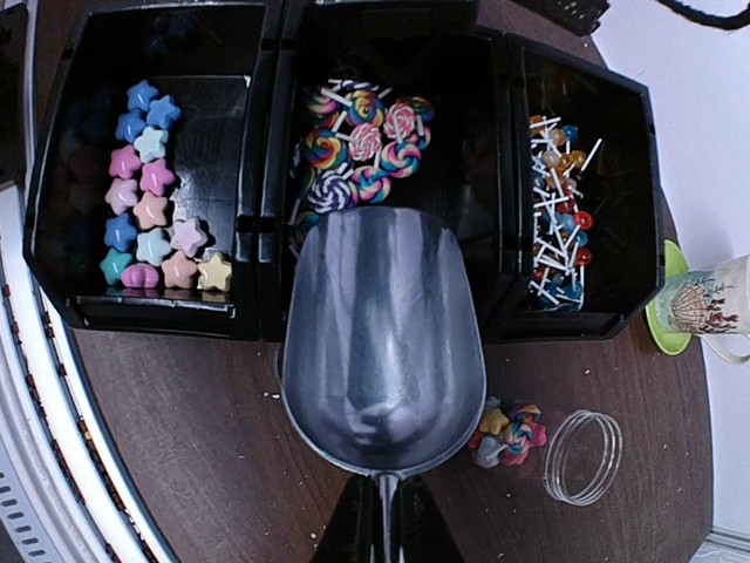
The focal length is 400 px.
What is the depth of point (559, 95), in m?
0.24
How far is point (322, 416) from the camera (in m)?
0.10
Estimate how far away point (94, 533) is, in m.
0.20
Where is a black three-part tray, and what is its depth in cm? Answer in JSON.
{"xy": [267, 317], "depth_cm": 19.1}
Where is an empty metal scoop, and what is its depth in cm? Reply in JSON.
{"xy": [383, 340], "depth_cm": 11.3}
